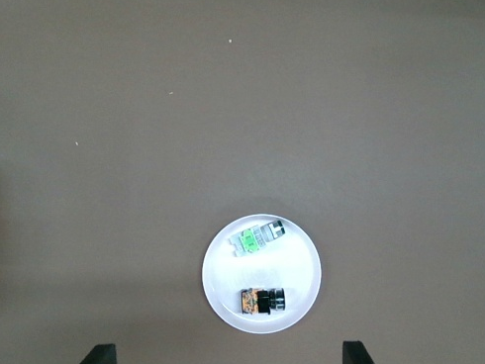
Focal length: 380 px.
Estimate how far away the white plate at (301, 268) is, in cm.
59.4
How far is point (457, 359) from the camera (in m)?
0.626
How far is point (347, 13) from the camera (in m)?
0.638
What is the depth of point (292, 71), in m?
0.627
